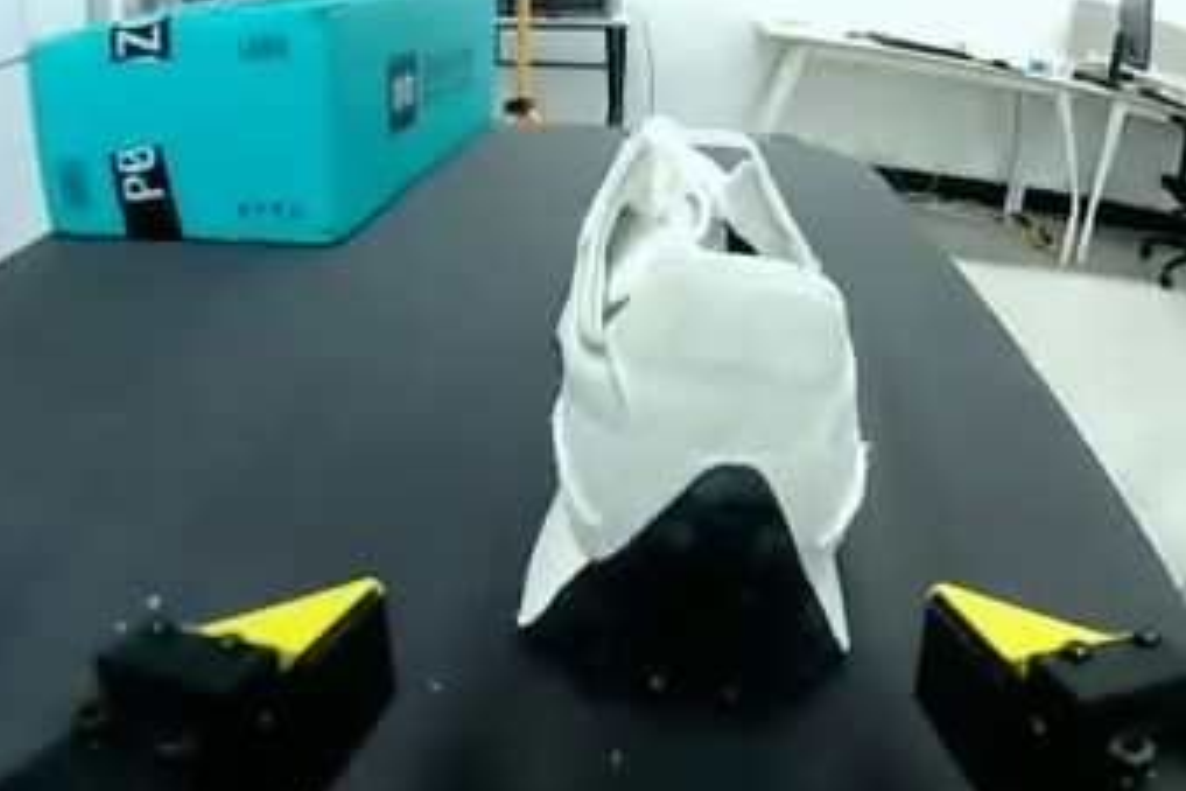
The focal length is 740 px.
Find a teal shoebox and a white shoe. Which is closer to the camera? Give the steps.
Teal shoebox: pixel (264, 106), depth ≈ 39.7 cm
White shoe: pixel (701, 362), depth ≈ 14.3 cm
Comparison: 14.3 < 39.7
Answer: white shoe
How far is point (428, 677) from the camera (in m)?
0.178
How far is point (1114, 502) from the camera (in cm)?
25.5
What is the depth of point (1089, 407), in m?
1.742
